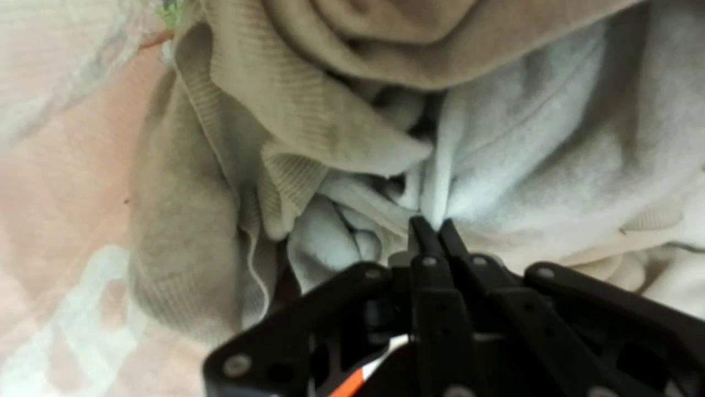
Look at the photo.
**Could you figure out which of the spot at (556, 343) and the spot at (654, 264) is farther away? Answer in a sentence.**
That's the spot at (654, 264).

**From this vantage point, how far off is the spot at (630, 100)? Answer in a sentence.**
It's about 14.2 centimeters away.

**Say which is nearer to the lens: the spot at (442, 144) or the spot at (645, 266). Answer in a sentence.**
The spot at (442, 144) is closer.

